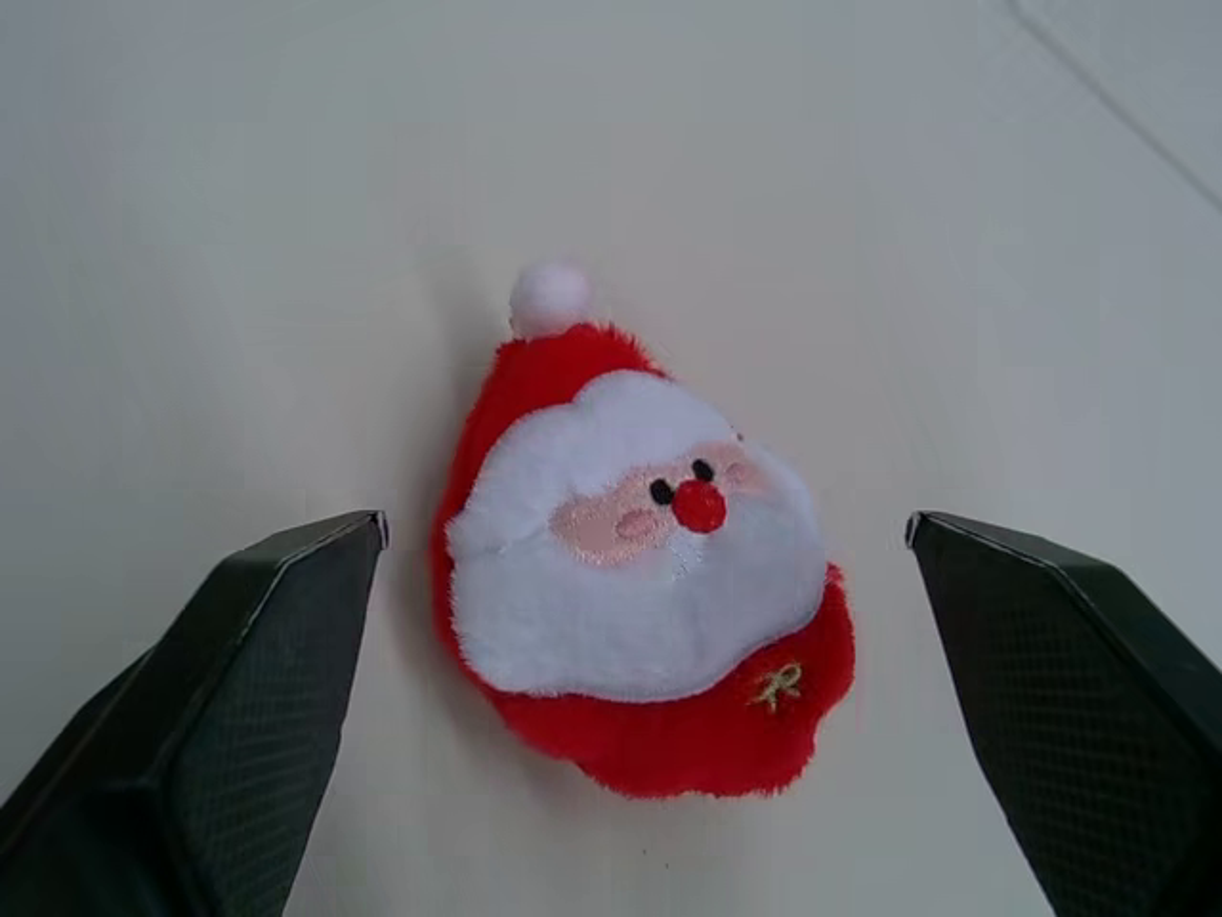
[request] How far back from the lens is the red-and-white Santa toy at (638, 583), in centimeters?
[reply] From the lens, the red-and-white Santa toy at (638, 583) is about 11.4 centimeters away.
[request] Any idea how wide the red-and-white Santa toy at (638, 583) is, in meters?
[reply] Edge to edge, the red-and-white Santa toy at (638, 583) spans 0.079 meters.
